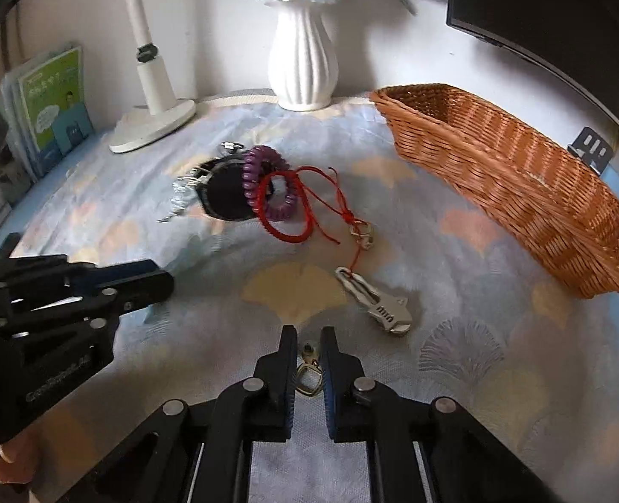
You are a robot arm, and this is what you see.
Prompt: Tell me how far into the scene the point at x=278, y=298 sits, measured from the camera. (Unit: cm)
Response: 14.7 cm

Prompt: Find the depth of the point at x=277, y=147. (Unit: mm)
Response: 258 mm

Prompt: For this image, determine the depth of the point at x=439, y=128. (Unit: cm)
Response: 16.1 cm

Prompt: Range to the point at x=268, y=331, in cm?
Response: 13.3 cm

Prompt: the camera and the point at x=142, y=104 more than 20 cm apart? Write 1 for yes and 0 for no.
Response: 1

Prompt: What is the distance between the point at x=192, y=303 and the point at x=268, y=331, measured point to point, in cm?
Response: 5.2 cm

